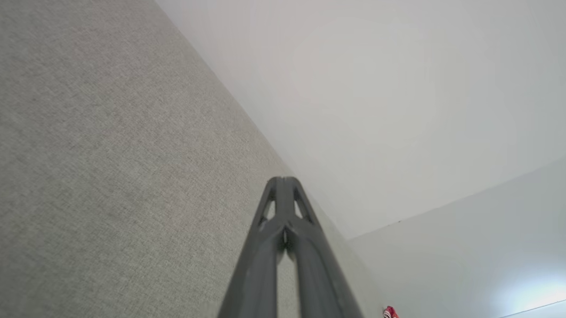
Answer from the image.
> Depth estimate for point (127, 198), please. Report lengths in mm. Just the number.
199
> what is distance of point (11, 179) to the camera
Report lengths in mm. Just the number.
143
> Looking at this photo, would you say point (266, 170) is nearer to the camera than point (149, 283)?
no
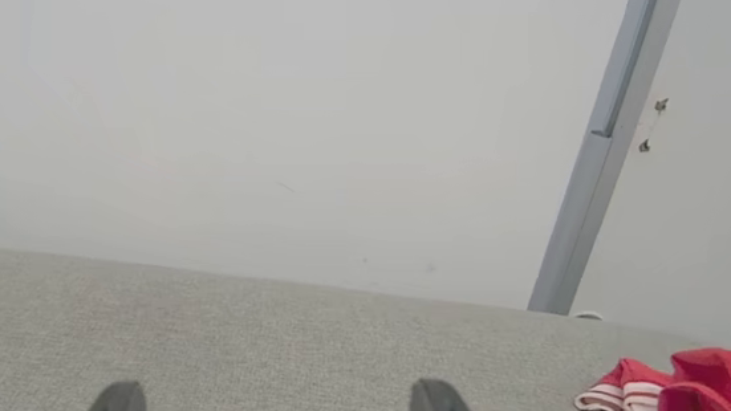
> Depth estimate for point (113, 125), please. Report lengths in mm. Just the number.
601
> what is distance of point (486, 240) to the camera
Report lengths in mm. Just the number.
691
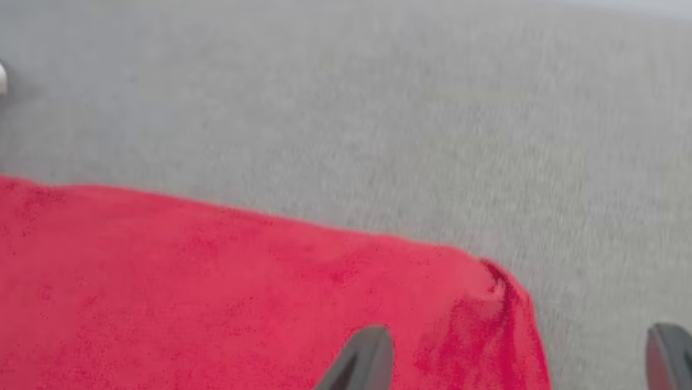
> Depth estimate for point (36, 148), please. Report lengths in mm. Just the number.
335
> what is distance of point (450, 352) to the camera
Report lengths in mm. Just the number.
221
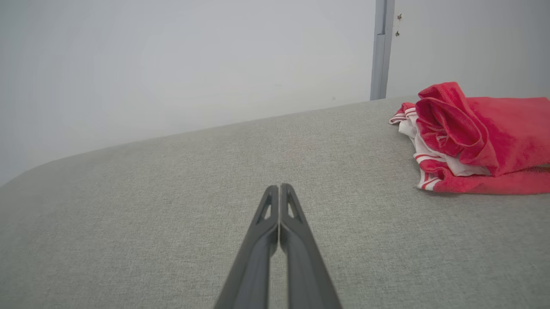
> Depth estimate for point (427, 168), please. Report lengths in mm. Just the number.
217
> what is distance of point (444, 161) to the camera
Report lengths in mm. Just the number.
221
